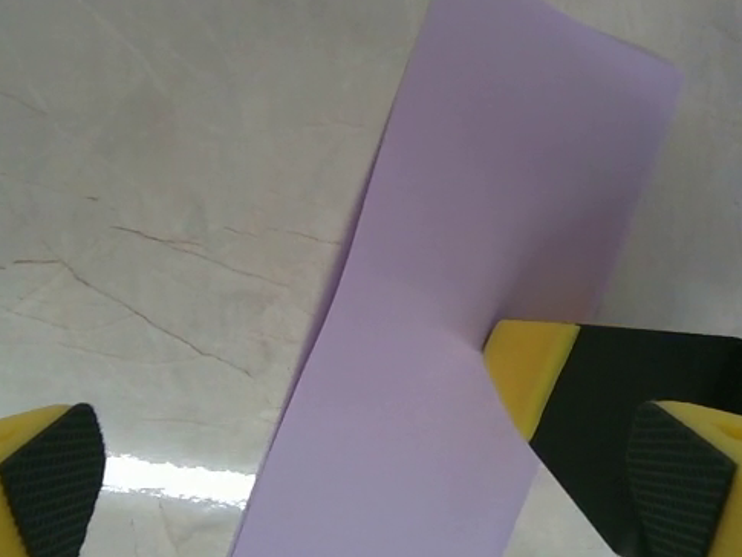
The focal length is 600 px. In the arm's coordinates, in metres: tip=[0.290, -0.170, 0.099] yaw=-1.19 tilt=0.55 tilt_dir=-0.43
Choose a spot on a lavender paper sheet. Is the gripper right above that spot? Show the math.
Lavender paper sheet: at (528, 123)
Going straight down, the gripper lands at: (242, 312)
Gap right in the picture: about 0.093 m
Gap up in the picture: about 0.053 m
Picture right, in the arm's axes = (cos(yaw), sin(yaw)) = (cos(-1.19), sin(-1.19)) = (0.372, -0.928)
Picture up, in the arm's axes = (-sin(yaw), cos(yaw)) = (0.928, 0.372)
Move = gap right * picture right + gap up * picture up = 0.093 * (0.372, -0.928) + 0.053 * (0.928, 0.372) = (0.084, -0.067) m
Target = tip + move = (0.290, -0.170) + (0.084, -0.067) = (0.374, -0.237) m
Distance to move = sqrt(0.084^2 + (-0.067)^2) = 0.107 m
Lined up (within 0.02 m)? 0.107 >= 0.02, so no
